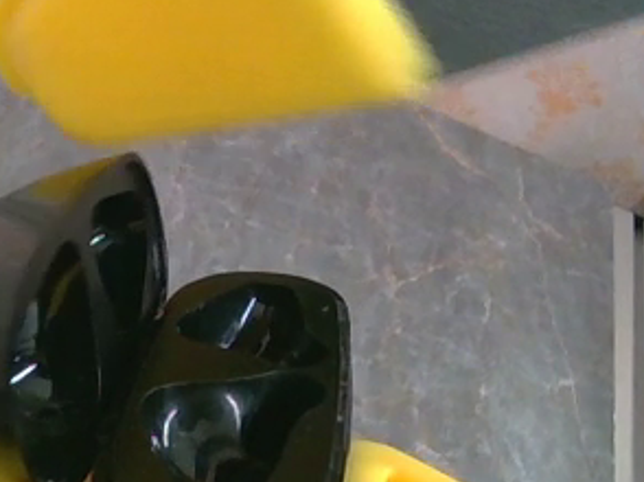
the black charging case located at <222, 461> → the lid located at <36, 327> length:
23 millimetres.
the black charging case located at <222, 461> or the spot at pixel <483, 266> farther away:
The spot at pixel <483, 266>.
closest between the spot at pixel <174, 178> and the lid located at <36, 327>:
The lid located at <36, 327>.
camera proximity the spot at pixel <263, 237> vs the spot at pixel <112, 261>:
The spot at pixel <112, 261>.
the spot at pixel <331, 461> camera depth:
72 millimetres.
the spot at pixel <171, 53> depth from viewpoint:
81 millimetres.
